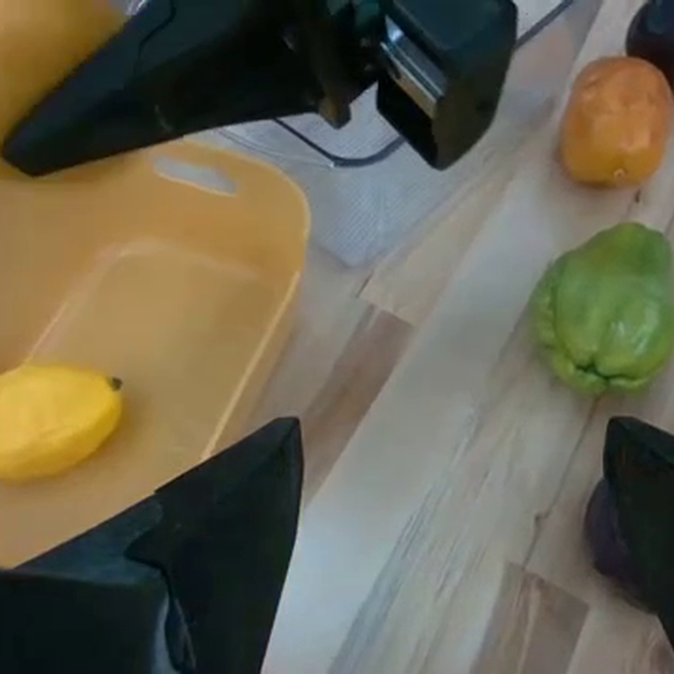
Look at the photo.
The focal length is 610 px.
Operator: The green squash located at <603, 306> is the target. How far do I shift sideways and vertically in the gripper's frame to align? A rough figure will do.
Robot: 8 centimeters to the right / 2 centimeters down
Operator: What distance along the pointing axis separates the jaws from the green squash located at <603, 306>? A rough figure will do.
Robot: about 16 centimeters
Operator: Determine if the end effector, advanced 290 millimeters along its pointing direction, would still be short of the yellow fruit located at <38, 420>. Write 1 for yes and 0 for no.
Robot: 0
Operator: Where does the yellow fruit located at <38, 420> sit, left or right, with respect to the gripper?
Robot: left
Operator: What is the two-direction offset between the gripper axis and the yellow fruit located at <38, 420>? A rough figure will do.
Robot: 16 centimeters to the left / 6 centimeters down
